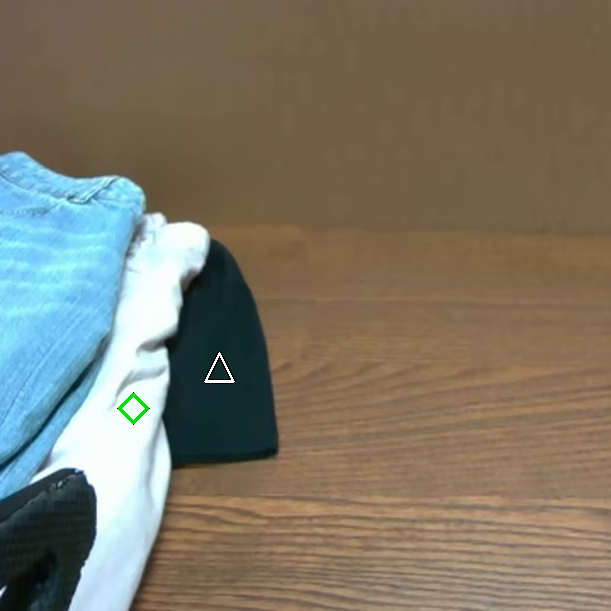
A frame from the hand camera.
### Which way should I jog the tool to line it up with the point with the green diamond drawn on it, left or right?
left

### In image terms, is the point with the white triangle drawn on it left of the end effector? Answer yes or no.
yes

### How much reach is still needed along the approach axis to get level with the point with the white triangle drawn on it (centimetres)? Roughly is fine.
24 centimetres

